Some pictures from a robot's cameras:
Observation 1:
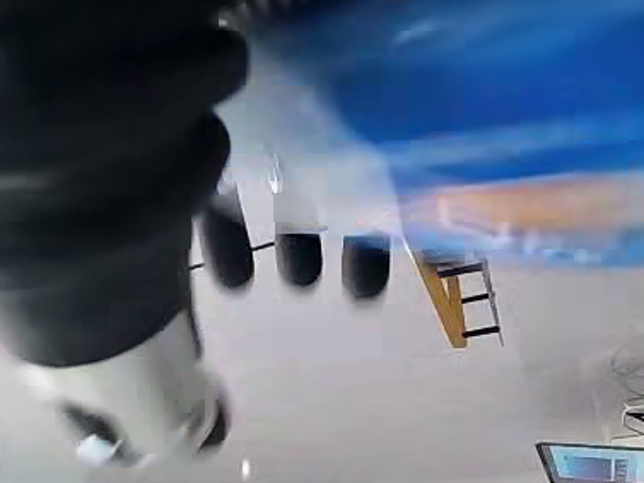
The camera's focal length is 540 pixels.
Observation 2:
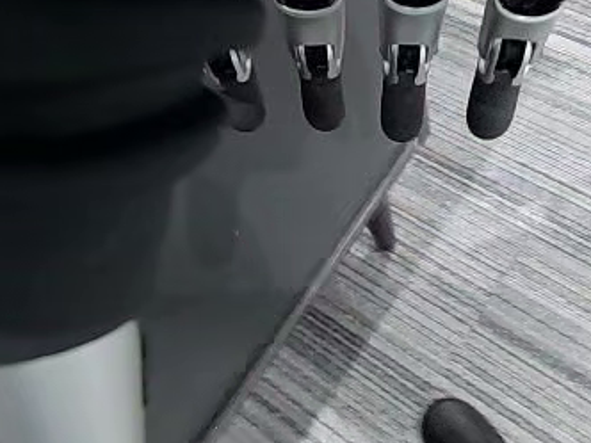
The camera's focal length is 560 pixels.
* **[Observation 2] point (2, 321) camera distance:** 6.5cm
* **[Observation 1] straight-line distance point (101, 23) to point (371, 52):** 4.6cm
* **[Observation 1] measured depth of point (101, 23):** 9.7cm
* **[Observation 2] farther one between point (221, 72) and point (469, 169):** point (469, 169)
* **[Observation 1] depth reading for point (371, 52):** 9.3cm
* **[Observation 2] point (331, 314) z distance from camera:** 64.7cm
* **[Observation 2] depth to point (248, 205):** 28.5cm
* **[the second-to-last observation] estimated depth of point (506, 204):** 14.9cm
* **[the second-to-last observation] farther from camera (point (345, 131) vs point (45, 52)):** point (345, 131)
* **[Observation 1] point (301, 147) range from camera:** 15.4cm
